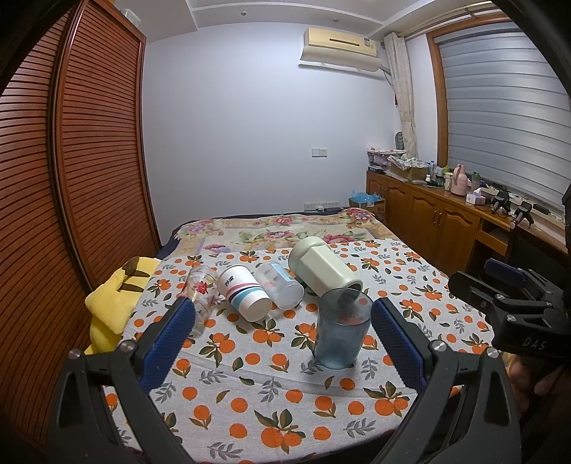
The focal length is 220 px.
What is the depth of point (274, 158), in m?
2.191
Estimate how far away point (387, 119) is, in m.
2.167
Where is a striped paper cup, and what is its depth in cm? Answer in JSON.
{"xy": [244, 292], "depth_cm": 33.2}
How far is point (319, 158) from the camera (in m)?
2.271
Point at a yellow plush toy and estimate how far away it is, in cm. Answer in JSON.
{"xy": [114, 303], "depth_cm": 44.1}
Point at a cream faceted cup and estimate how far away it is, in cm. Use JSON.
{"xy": [324, 268], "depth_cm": 36.3}
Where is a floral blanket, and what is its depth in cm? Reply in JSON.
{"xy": [278, 228], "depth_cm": 140.4}
